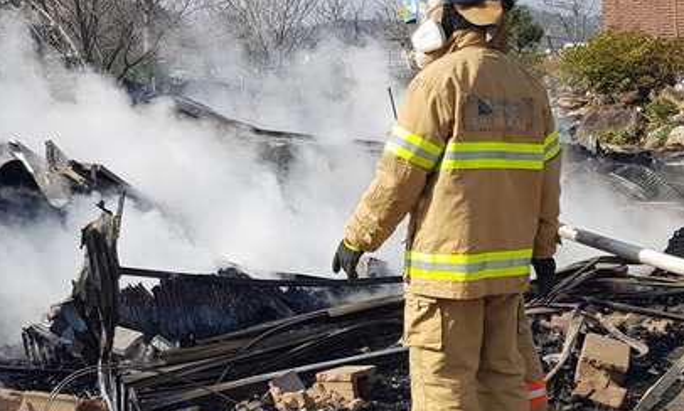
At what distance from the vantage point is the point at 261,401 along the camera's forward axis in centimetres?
590

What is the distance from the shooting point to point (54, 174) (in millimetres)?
8734

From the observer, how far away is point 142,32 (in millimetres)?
20902

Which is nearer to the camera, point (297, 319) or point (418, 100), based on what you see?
point (418, 100)

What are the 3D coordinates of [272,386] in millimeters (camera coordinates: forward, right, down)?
(5800, -354, 917)

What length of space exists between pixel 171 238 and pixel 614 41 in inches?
502

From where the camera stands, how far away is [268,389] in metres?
5.95

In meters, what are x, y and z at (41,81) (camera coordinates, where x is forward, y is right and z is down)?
(14.67, -3.77, -1.54)

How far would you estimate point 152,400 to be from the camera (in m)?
5.39

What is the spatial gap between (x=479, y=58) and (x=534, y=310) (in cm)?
262

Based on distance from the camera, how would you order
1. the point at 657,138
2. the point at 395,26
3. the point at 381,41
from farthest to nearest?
the point at 395,26 > the point at 381,41 > the point at 657,138

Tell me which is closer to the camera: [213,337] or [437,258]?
[437,258]

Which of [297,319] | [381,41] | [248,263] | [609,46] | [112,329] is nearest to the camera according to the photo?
[112,329]

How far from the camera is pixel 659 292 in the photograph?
6.98m

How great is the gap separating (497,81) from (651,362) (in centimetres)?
277

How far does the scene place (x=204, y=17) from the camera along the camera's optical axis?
2606 cm

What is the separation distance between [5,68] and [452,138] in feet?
42.5

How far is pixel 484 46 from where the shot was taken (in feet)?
14.5

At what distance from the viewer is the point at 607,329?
260 inches

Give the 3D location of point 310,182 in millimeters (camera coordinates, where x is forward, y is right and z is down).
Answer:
(10177, -273, -192)

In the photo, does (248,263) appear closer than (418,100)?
No

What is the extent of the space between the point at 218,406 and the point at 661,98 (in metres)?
13.6

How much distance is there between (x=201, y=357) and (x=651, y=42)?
14.9 metres
